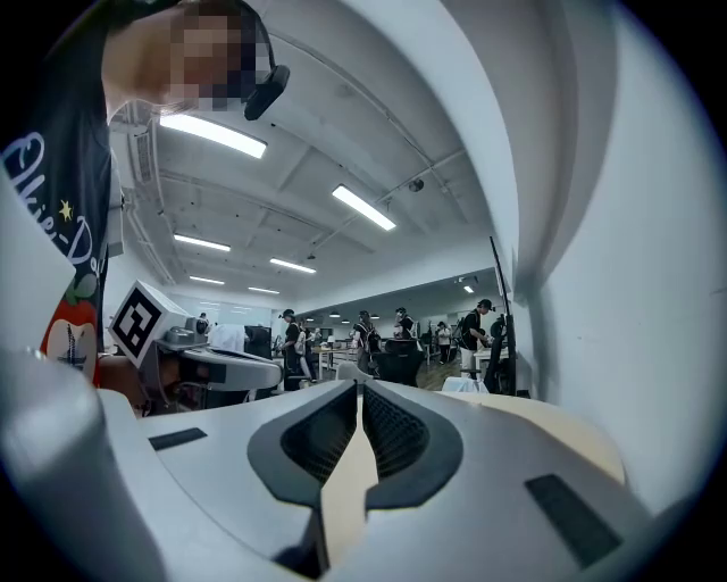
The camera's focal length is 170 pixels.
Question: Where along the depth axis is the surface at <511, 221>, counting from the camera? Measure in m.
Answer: 0.7 m

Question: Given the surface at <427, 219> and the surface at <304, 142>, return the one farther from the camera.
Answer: the surface at <427, 219>

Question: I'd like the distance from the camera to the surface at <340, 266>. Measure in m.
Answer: 5.5 m

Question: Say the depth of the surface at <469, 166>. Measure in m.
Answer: 1.7 m

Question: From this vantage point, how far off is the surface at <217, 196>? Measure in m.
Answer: 2.4 m

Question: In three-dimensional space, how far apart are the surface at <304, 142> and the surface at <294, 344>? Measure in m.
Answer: 2.8 m

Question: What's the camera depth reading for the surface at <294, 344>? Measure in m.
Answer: 2.5 m

